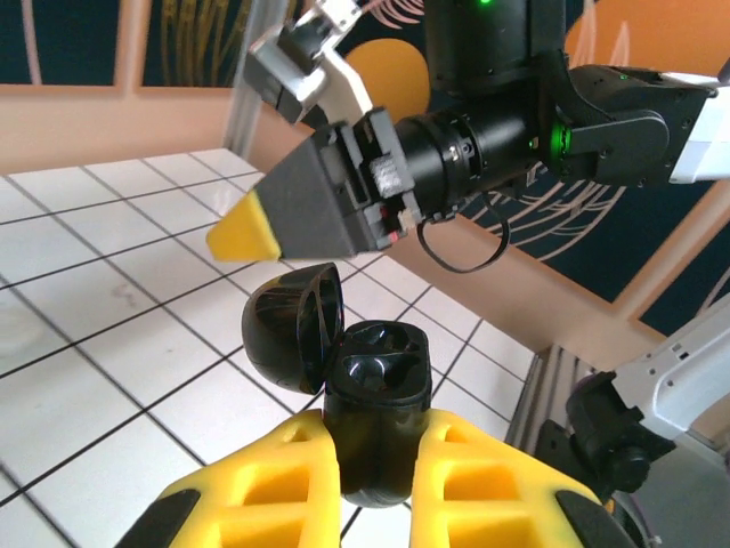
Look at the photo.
Which sits further from the lens, the spot at pixel 266,515 or the spot at pixel 57,306?
=> The spot at pixel 57,306.
By what amount is the spot at pixel 509,309 deeper than the spot at pixel 451,31?
=> 0.563 m.
The spot at pixel 654,134 — depth?
=> 0.238 m.
The spot at pixel 673,317 — depth?
=> 0.680 m.
I'd like the distance from the camera to the spot at pixel 663,148.
=> 0.243 m.
how far is it the spot at pixel 663,148 to the spot at pixel 451,31
=> 0.132 m.
